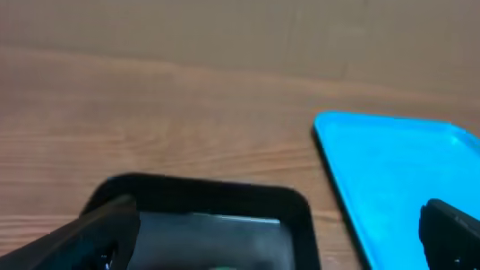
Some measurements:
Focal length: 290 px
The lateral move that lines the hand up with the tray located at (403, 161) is 18.2 centimetres right.
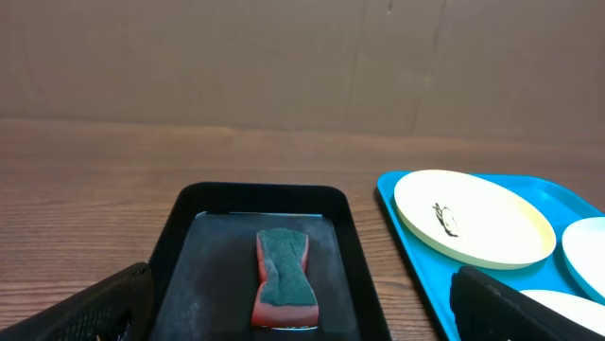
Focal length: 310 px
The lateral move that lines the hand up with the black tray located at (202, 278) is 9.5 centimetres left.
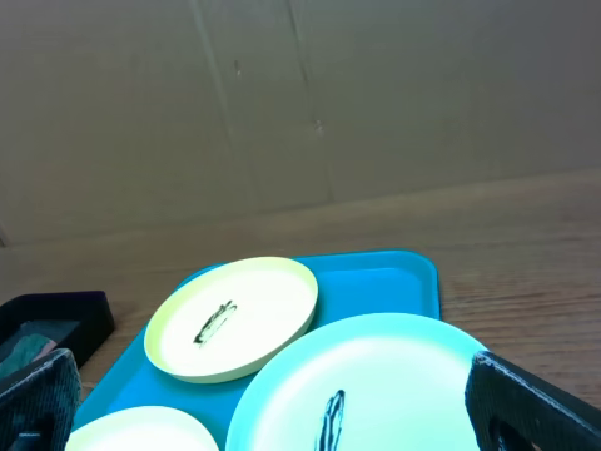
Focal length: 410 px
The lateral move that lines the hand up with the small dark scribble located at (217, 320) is 5.9 centimetres left.
